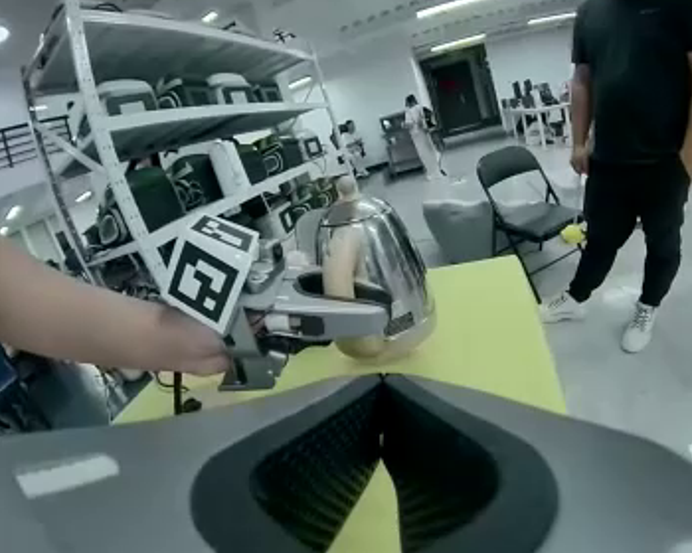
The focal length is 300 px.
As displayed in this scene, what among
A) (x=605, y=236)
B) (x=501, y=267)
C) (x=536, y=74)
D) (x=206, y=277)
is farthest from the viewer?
(x=536, y=74)

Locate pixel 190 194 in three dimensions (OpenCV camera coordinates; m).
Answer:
(-0.727, -0.360, 1.301)

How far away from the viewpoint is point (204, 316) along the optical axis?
240 millimetres

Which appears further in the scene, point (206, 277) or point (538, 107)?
point (538, 107)

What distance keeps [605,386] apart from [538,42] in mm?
6078

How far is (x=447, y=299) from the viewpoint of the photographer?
1.885ft

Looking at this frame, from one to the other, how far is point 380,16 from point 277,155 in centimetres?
381.0

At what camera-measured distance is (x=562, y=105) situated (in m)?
3.43

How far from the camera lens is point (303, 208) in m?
2.04

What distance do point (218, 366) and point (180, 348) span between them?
0.04m

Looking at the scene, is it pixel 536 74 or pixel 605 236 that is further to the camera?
pixel 536 74

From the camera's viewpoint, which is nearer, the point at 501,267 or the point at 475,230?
the point at 501,267

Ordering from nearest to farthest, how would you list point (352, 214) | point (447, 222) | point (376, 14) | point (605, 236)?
point (352, 214), point (605, 236), point (447, 222), point (376, 14)

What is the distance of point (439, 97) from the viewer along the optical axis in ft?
16.06

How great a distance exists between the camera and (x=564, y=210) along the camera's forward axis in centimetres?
139.9

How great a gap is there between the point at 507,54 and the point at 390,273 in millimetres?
6302

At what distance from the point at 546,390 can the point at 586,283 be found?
1.16m

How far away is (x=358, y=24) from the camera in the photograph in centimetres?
376.1

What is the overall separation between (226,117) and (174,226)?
2.421 ft

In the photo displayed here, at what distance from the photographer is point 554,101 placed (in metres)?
3.56

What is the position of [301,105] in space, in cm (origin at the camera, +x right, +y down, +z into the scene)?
(-34.2, -119.4, 191.2)

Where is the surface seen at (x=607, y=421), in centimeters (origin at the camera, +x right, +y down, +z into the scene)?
(95.8, 59.7, 85.6)

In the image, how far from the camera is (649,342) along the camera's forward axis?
3.188 feet
